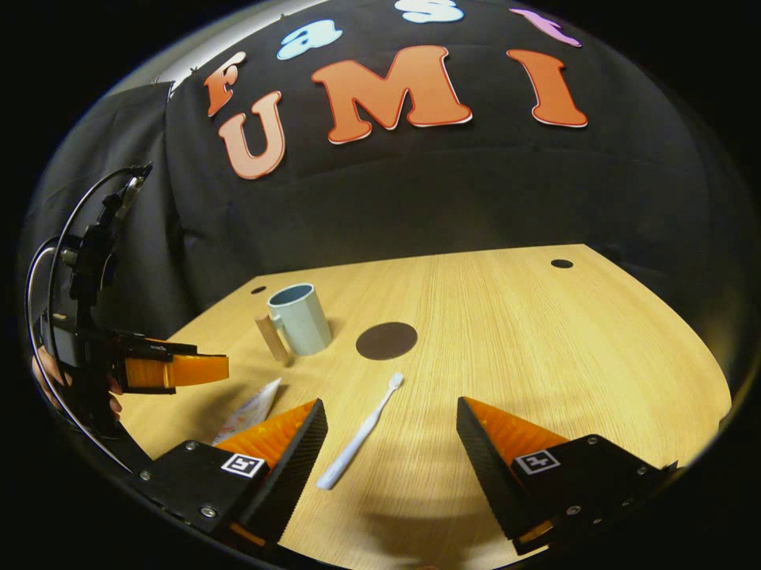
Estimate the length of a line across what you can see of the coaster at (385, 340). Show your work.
Actual span ≈ 8.7 cm
Edge pixels: (356, 348), (417, 333)
Span in pixels = √((417 − 356)² + (348 − 333)²) = 63 px
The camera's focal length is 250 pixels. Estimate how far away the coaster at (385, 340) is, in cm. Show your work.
Distance = focal length × actual span ÷ span in pixels = 250 × 8.7 ÷ 63 = 34.5 cm
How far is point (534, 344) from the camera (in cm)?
26.3
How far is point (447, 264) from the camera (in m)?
0.569
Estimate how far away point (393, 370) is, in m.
0.286
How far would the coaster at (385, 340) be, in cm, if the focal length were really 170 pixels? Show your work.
Distance = focal length × actual span ÷ span in pixels = 170 × 8.7 ÷ 63 = 23.5 cm
